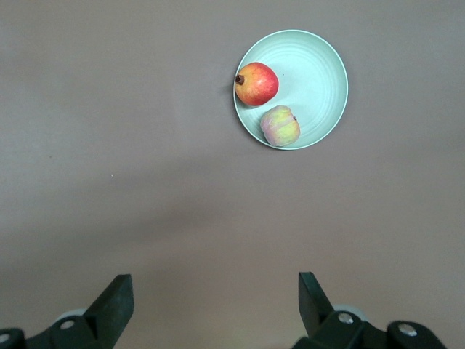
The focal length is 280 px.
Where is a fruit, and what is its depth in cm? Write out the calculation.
Location: (256, 83)
Edge pixels: (238, 97), (272, 71)
Size in the image = sqrt((272 - 238)^2 + (97 - 71)^2) = 43 px
Real size ≈ 7.5 cm
Distance = focal length * real size / size in the image = 280 * 7.5 / 43 = 48.8 cm
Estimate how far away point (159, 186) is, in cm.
58.9
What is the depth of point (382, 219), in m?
0.62
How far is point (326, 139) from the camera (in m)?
0.59
